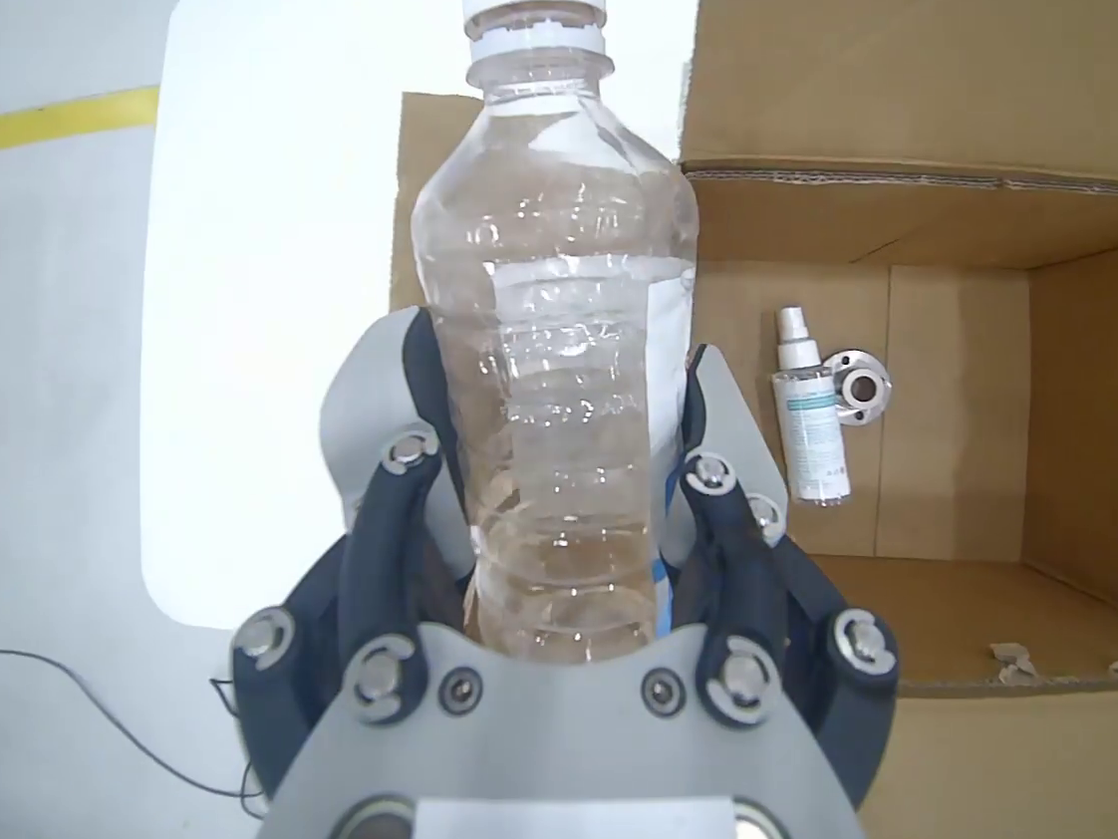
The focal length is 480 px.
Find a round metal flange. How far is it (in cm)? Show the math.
Location: (860, 378)
Edges: (851, 349), (871, 421)
Span in pixels = √((871 - 851)² + (421 - 349)²) = 75 px
Actual span ≈ 5.4 cm
Depth = focal length · actual span / span in pixels = 480 · 5.4 / 75 = 34.6 cm
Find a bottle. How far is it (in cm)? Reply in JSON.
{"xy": [555, 231], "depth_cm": 9.1}
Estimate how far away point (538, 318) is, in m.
0.094
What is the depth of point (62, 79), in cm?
110.4
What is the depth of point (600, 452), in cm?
10.2
